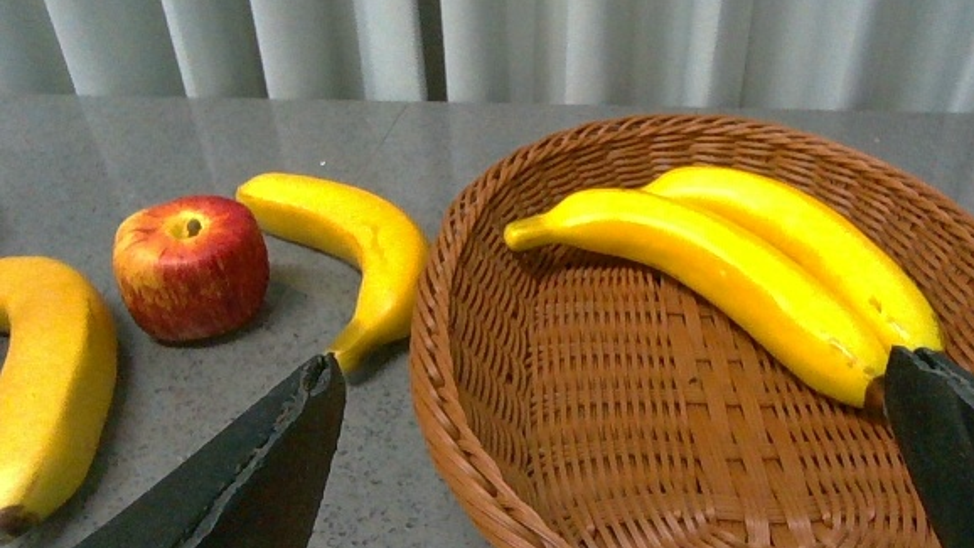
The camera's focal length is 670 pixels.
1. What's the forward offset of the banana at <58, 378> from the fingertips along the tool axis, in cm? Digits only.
12.7
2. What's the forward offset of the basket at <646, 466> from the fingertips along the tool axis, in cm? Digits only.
10.4
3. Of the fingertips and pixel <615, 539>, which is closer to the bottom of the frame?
pixel <615, 539>
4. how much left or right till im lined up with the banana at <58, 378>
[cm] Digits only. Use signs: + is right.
-20.7
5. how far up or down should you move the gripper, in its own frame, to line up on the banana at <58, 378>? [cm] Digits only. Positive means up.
-12.5
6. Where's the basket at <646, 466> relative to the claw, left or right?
right
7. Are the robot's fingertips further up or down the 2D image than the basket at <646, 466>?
up
